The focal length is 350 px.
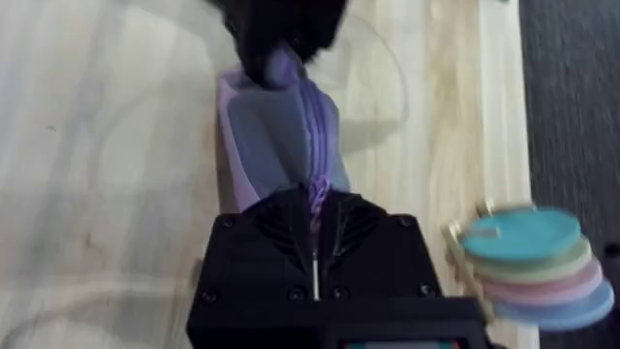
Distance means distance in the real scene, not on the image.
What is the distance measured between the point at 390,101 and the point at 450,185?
0.13 metres

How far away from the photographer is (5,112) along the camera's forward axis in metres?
0.29

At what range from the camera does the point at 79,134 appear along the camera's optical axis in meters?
0.31

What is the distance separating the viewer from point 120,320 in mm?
291

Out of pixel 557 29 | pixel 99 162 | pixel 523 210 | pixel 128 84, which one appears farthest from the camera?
pixel 557 29

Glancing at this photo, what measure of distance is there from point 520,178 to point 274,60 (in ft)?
1.36

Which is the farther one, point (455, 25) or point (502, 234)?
point (455, 25)

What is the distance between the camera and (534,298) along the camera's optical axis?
1.130 feet

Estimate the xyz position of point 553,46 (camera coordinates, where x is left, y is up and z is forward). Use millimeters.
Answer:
(-1463, 753, 2161)

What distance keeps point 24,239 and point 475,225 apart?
45.6 cm

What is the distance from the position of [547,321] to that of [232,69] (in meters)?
0.40

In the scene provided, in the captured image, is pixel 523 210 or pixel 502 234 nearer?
pixel 502 234

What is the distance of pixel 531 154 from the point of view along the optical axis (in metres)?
1.87

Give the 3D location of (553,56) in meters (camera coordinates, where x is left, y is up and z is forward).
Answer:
(-1.445, 0.680, 2.136)

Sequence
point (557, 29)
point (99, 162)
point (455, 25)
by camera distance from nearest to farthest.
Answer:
1. point (99, 162)
2. point (455, 25)
3. point (557, 29)

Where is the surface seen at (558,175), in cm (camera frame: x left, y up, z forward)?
(-132.3, -3.7, 191.8)

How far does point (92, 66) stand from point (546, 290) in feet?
1.56

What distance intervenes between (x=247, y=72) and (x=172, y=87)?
104 mm

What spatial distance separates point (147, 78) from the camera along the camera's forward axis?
1.117 feet

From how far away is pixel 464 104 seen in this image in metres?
0.50

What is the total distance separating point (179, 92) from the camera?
349 mm

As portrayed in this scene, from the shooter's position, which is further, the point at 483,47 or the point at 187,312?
the point at 483,47

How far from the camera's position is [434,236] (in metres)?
0.43
